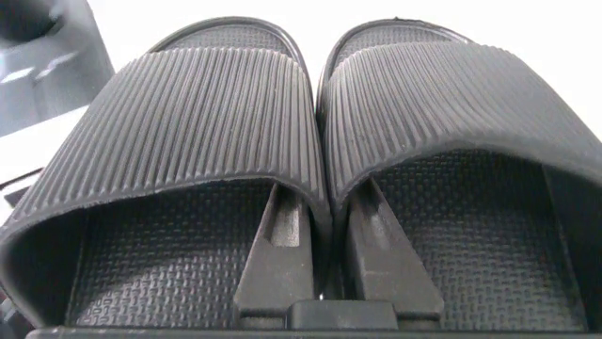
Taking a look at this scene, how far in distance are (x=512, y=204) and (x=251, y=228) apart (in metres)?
0.09

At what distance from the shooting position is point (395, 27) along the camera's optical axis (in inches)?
5.47

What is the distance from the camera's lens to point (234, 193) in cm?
10.4

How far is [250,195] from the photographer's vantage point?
0.10 meters

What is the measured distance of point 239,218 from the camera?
0.332 feet

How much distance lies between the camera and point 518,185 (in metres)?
0.11

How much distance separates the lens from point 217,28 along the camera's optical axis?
0.13 metres

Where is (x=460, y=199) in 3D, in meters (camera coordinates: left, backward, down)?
(-0.055, -0.105, 0.010)

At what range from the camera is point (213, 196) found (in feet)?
0.34

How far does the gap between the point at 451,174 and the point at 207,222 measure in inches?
3.37

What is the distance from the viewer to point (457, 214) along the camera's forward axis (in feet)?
0.34

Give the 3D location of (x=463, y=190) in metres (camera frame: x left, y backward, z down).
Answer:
(-0.057, -0.106, 0.007)

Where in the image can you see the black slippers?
(310,122)

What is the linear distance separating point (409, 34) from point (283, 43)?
57mm
